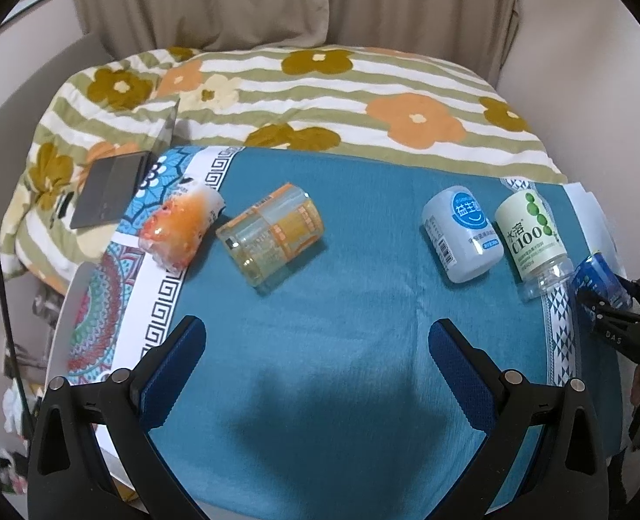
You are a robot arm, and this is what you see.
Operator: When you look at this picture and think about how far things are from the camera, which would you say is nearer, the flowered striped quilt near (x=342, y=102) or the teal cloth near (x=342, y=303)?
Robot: The teal cloth
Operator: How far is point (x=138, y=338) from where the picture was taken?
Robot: 21.3cm
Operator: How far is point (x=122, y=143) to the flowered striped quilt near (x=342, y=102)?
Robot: 71.9cm
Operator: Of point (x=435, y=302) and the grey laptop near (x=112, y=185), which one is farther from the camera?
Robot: The grey laptop near (x=112, y=185)
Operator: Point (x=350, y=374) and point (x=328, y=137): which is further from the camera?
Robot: Point (x=328, y=137)
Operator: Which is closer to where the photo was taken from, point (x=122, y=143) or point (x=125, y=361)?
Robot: Point (x=125, y=361)
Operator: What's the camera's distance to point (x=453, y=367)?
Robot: 8.7cm
